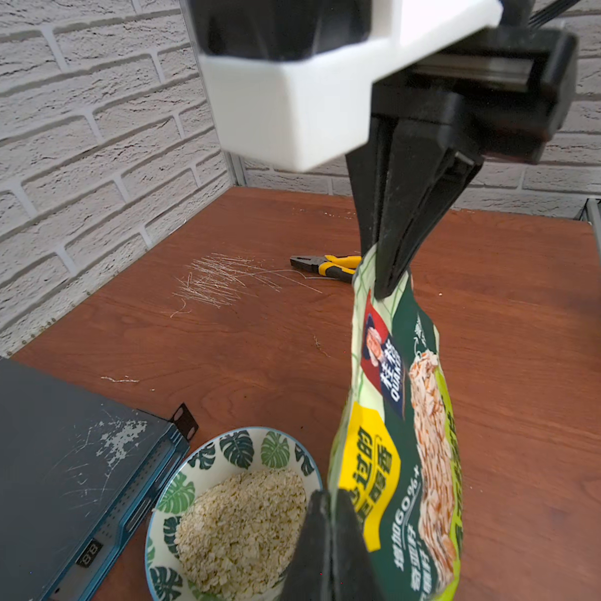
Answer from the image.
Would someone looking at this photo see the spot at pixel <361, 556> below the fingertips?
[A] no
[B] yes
B
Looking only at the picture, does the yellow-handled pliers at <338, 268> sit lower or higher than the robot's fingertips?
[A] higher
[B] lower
A
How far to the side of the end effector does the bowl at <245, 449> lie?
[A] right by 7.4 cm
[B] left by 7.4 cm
B
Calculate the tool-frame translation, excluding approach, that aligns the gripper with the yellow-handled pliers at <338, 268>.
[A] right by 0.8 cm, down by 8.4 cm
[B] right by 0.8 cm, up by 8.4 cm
A
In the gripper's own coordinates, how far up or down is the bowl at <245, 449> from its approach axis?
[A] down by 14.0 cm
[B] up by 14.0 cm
A
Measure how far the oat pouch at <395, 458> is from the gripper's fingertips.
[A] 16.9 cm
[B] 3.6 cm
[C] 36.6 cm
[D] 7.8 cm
B
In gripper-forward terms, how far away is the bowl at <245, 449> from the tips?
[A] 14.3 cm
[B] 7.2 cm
A
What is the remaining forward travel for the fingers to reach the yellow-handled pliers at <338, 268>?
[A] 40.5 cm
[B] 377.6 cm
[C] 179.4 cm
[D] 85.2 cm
A
